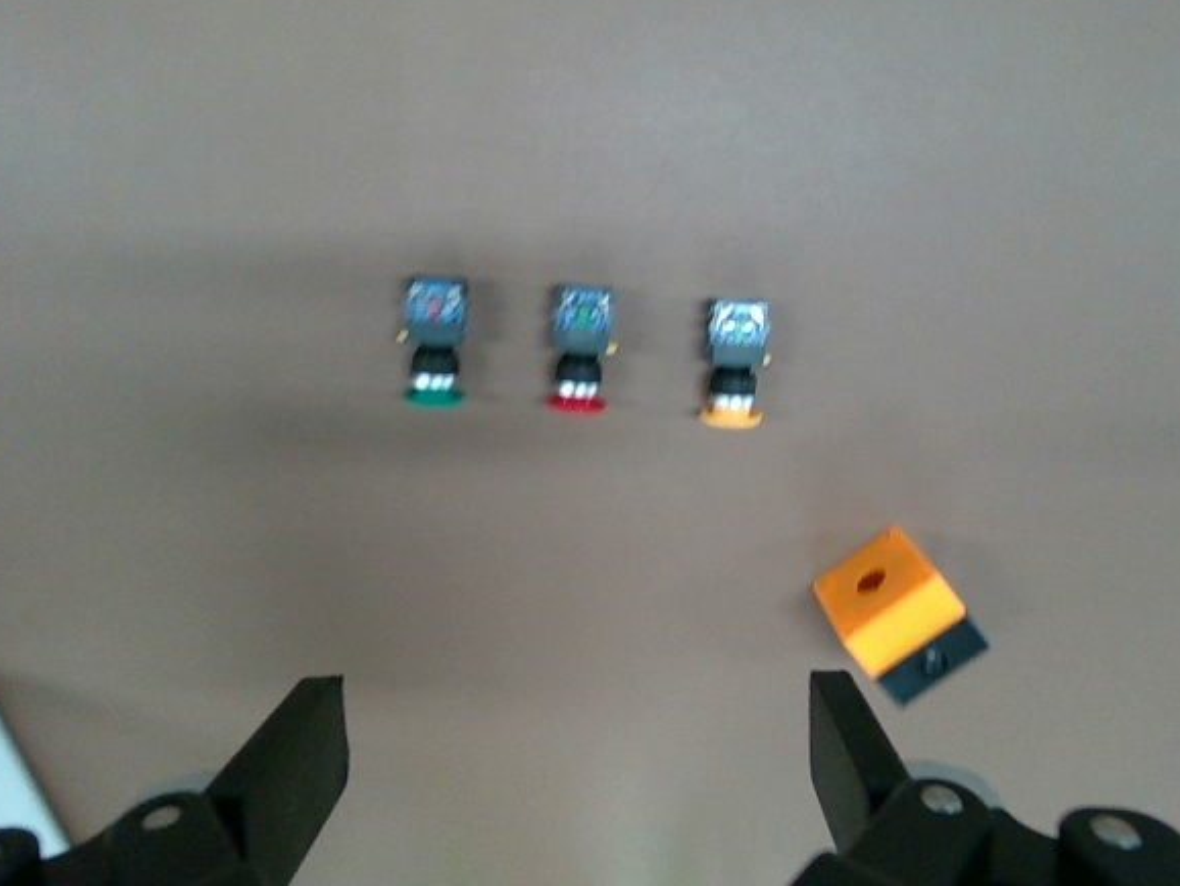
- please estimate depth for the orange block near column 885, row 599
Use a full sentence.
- Along the camera's viewing axis, the orange block near column 885, row 599 is 0.491 m out.
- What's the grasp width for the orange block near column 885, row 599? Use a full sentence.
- The span of the orange block near column 885, row 599 from edge to edge is 0.072 m.
